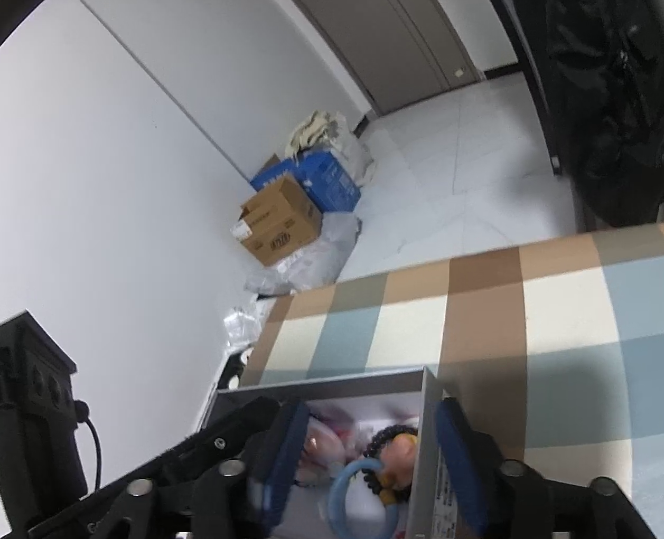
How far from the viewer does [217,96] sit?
1.275m

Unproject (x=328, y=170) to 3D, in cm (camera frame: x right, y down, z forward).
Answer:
(-2.0, -41.2, 131.6)

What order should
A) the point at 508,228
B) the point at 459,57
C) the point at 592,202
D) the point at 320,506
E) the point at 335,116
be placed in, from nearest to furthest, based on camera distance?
1. the point at 320,506
2. the point at 592,202
3. the point at 508,228
4. the point at 335,116
5. the point at 459,57

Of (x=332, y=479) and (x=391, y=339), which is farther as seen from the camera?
(x=391, y=339)

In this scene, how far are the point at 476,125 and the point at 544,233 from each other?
891 mm

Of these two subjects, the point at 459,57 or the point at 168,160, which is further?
the point at 459,57

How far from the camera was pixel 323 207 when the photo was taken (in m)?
1.297

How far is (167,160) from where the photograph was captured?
1052 millimetres

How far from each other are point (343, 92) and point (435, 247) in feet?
5.766

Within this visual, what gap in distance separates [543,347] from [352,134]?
151.9 centimetres

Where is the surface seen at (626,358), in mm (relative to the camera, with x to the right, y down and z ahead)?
(167, 44, 125)

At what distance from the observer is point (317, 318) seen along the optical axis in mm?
331

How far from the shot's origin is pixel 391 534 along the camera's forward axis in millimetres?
134

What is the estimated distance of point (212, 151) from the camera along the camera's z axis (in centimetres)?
121.9

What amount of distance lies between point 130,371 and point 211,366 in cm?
30.3

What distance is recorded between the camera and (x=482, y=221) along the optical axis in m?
0.901

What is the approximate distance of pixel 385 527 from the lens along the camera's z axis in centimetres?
13.7
